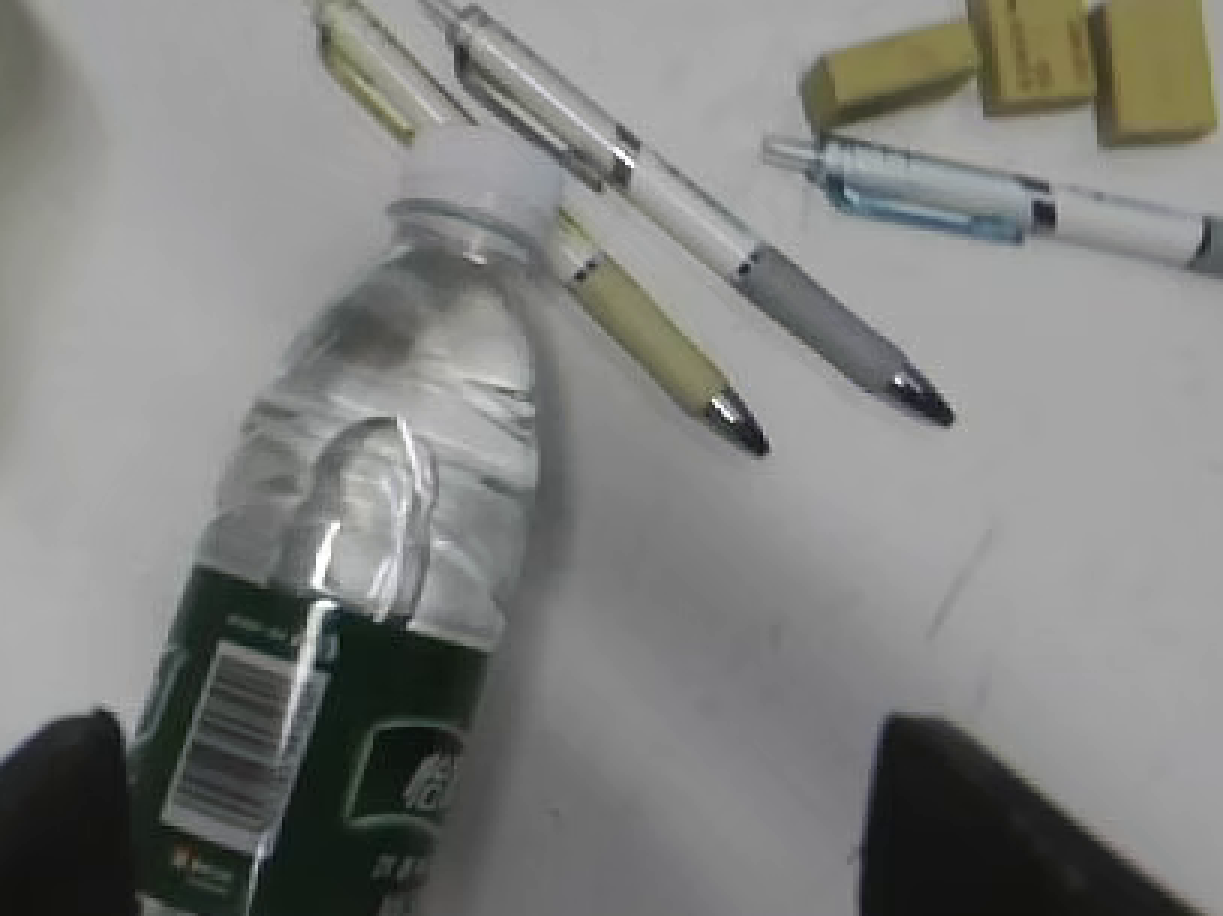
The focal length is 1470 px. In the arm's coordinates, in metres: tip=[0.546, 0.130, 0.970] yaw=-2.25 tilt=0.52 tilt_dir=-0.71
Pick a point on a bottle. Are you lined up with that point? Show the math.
Bottle: at (344, 719)
Where the gripper would land: (468, 745)
Error right in the picture: about -0.022 m
Error up in the picture: about 0.004 m
Picture right, in the arm's axes = (cos(yaw), sin(yaw)) = (cos(-2.25), sin(-2.25)) = (-0.628, -0.778)
Picture up, in the arm's axes = (-sin(yaw), cos(yaw)) = (0.778, -0.628)
Move = error right * picture right + error up * picture up = -0.022 * (-0.628, -0.778) + 0.004 * (0.778, -0.628) = (0.017, 0.015) m
New position = tip + move = (0.546, 0.130) + (0.017, 0.015) = (0.563, 0.145) m
Length of the move = sqrt(0.017^2 + 0.015^2) = 0.023 m
Lined up (within 0.02 m)? 0.023 >= 0.02, so no
